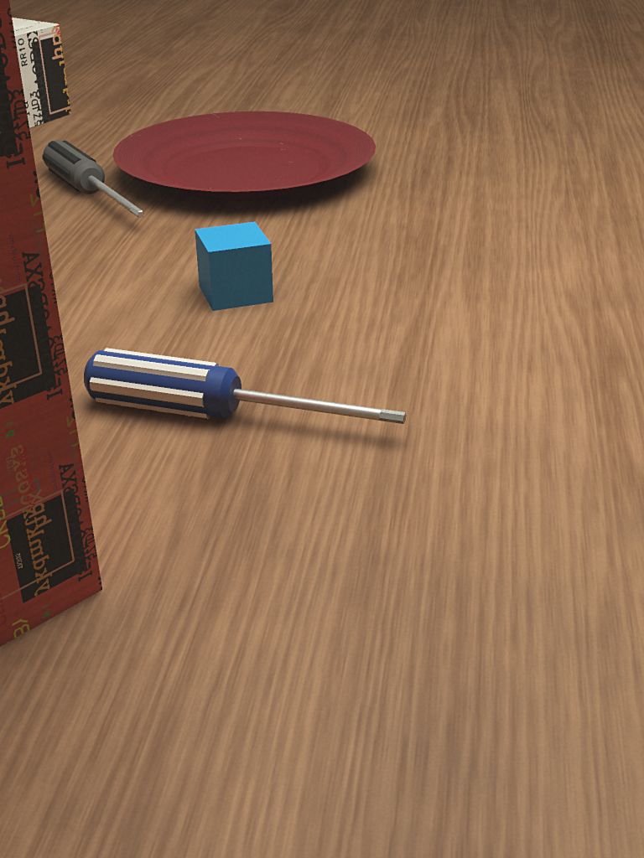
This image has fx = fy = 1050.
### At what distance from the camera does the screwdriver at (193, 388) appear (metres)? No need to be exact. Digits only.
0.43

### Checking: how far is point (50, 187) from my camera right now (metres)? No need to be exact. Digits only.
0.69

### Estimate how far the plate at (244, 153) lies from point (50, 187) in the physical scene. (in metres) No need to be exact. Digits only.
0.14

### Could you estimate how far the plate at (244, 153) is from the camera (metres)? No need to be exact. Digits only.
0.73

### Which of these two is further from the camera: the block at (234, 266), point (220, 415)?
block at (234, 266)

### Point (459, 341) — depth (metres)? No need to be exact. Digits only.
0.50

